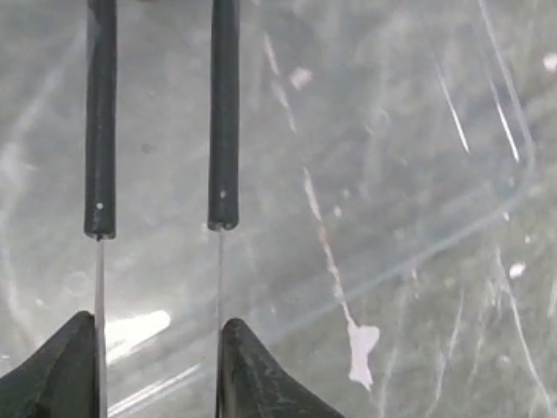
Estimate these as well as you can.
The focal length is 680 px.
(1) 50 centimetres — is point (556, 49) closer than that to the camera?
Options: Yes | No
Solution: Yes
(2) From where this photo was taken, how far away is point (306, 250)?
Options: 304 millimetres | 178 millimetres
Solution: 304 millimetres
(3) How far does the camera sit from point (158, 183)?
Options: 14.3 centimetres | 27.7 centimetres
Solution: 27.7 centimetres
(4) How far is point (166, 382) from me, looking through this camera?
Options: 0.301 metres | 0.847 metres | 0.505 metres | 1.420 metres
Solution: 0.301 metres
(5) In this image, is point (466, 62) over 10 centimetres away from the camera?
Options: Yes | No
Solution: Yes
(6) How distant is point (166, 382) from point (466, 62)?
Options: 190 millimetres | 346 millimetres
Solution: 190 millimetres
